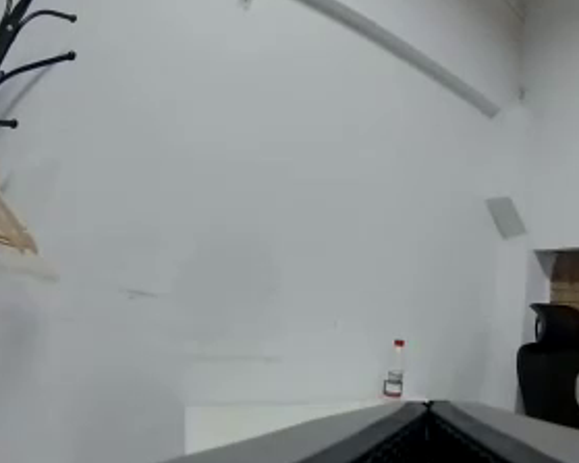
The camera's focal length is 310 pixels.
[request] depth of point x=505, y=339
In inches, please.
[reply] approx. 45.9 in
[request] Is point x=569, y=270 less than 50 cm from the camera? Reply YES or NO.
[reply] NO
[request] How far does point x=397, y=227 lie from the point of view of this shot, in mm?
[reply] approx. 1150 mm
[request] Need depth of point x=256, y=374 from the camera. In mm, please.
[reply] approx. 957 mm
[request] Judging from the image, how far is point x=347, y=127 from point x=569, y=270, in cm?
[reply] approx. 124.6 cm
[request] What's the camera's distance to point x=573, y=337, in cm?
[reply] approx. 80.2 cm
